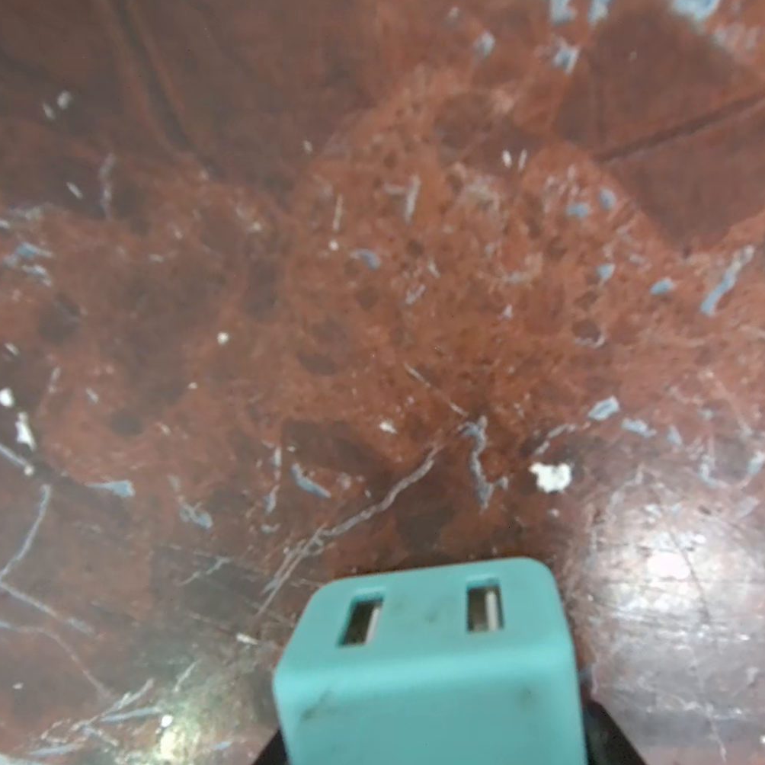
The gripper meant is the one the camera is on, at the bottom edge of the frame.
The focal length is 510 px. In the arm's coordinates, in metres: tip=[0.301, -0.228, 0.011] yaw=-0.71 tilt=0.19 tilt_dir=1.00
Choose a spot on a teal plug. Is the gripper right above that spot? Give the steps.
Teal plug: at (424, 681)
Spot straight below the gripper: (446, 737)
Gap right in the picture ≈ -0.003 m
Gap up in the picture ≈ 0.029 m
Picture right, in the arm's axes = (cos(yaw), sin(yaw)) = (cos(-0.71), sin(-0.71)) = (0.758, -0.652)
Picture up, in the arm's axes = (-sin(yaw), cos(yaw)) = (0.652, 0.758)
Move = gap right * picture right + gap up * picture up = -0.003 * (0.758, -0.652) + 0.029 * (0.652, 0.758) = (0.017, 0.024) m
Goal = tip + move = (0.301, -0.228) + (0.017, 0.024) = (0.318, -0.204) m
Distance to move = sqrt(0.017^2 + 0.024^2) = 0.029 m
Lined up (within 0.02 m)? 0.029 >= 0.02, so no
